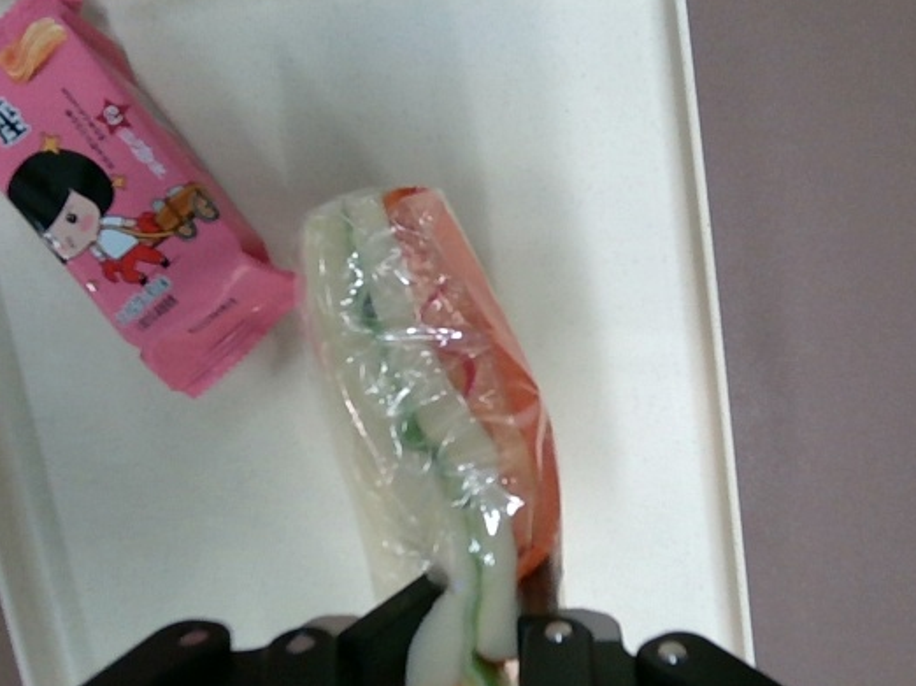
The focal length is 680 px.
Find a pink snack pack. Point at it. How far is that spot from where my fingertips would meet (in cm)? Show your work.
Where the fingertips would meet: pixel (497, 575), depth ~ 15.5 cm
Pink snack pack: pixel (107, 185), depth ~ 19.7 cm
Ahead = object depth - fingertip depth = 19.7 - 15.5 = 4.2 cm
Right of the fingertips ~ -11.7 cm
Down from the fingertips ~ -10.0 cm
Total distance = sqrt(ahead**2 + right**2 + down**2) = sqrt(4.2**2 + (-11.7)**2 + (-10.0)**2) = 16.0 cm
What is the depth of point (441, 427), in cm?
14.0
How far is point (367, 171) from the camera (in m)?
0.232
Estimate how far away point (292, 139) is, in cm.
23.1
